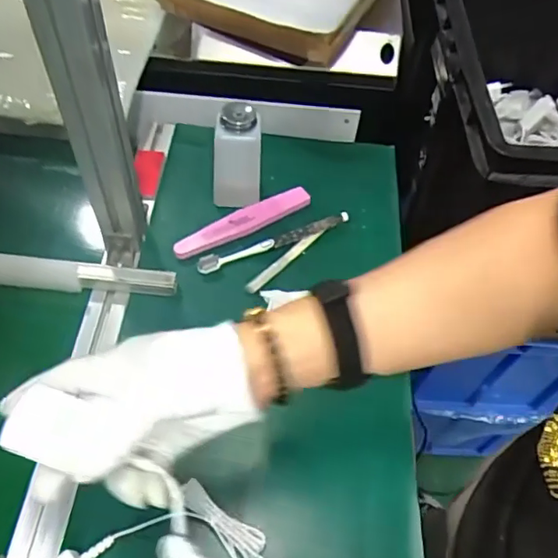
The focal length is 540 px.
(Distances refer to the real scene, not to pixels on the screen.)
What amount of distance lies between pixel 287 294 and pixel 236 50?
1.245ft

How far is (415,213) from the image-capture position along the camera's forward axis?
835 millimetres

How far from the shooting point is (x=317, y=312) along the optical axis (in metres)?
0.32

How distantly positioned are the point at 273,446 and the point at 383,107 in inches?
19.61

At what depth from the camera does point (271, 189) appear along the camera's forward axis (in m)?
0.68

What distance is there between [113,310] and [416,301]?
1.169 ft

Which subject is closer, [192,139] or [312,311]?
[312,311]

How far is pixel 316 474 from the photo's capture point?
1.700ft

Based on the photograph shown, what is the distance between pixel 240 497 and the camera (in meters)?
0.52

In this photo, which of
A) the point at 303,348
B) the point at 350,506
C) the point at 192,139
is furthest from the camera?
the point at 192,139

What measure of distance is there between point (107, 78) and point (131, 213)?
0.494 feet

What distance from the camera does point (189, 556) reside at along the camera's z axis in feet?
0.97

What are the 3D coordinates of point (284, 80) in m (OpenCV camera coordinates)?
(0.007, -0.280, 0.759)

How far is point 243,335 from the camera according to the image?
316mm

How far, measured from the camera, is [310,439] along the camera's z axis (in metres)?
0.53

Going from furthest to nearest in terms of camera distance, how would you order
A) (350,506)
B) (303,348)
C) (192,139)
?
(192,139) → (350,506) → (303,348)

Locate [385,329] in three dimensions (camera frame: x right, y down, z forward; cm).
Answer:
(6.5, 3.1, 32.9)

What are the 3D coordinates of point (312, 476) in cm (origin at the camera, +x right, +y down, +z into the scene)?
(3.3, 19.1, 51.8)

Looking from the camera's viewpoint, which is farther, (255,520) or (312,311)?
(255,520)

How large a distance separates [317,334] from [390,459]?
0.812 feet

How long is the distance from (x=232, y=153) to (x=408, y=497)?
15.27 inches

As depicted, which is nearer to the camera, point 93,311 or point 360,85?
point 93,311

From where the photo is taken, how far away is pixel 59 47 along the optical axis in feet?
1.32
